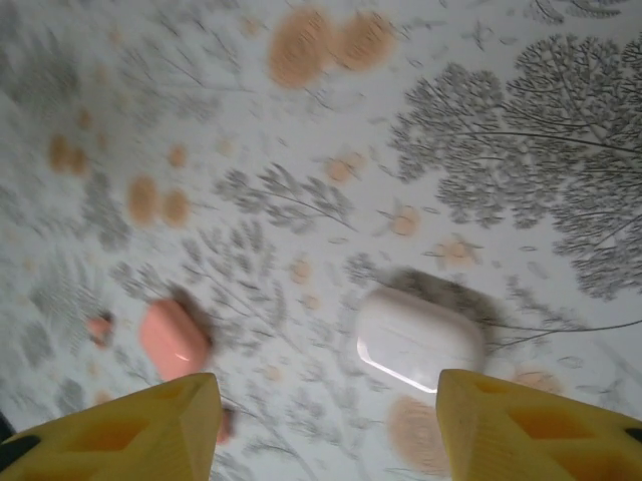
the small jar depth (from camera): no small jar visible
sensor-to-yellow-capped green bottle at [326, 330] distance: no yellow-capped green bottle in view
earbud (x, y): [99, 325]
